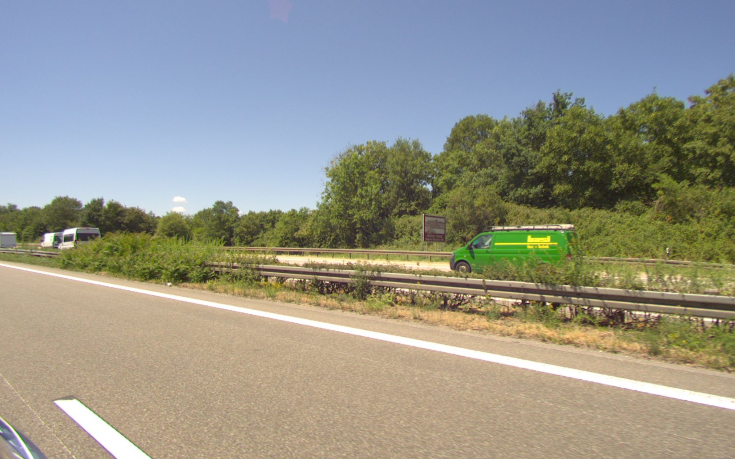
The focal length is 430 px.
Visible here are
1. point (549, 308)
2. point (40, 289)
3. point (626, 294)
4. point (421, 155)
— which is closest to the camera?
point (626, 294)

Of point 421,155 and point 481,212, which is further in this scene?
point 421,155

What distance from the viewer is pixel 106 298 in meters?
11.4

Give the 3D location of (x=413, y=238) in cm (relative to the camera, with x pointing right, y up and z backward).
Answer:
(442, -81, -4118)

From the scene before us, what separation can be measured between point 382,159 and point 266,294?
43.7 meters

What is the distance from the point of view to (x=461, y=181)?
40.3 m

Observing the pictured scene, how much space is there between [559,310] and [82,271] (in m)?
22.1

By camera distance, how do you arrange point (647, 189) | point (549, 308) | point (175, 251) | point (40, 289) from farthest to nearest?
1. point (647, 189)
2. point (175, 251)
3. point (40, 289)
4. point (549, 308)

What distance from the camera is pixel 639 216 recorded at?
29.4 meters

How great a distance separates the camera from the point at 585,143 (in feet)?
102

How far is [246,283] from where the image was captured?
42.8 ft

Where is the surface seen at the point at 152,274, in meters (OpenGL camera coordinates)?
(-7.87, -1.60, -15.94)

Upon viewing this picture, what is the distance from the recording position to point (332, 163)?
5642cm

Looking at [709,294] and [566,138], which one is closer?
[709,294]

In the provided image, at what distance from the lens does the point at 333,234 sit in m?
43.9

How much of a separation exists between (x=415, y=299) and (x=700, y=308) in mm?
5840

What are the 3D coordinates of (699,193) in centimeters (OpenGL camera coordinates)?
(1979, 210, -2582)

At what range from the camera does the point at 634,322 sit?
6.65 metres

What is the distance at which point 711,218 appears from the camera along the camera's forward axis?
25.1 meters

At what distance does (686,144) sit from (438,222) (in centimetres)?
1786

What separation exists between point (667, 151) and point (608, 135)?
421 centimetres

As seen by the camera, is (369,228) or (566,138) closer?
(566,138)

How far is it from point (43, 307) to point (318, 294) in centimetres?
601
